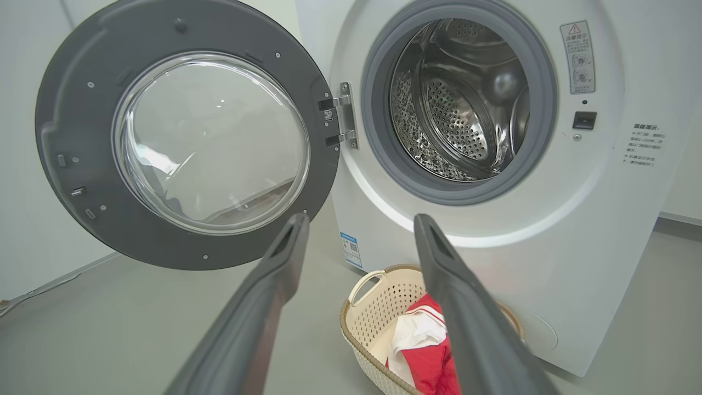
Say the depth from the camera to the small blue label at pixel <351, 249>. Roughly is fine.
approximately 720 millimeters
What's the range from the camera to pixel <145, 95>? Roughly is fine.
approximately 351 millimeters
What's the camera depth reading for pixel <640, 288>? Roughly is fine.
approximately 610 millimeters
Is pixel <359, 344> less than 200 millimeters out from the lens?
no
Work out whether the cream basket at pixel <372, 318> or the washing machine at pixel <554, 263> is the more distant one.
the cream basket
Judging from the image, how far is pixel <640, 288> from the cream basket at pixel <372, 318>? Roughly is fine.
approximately 655 millimeters
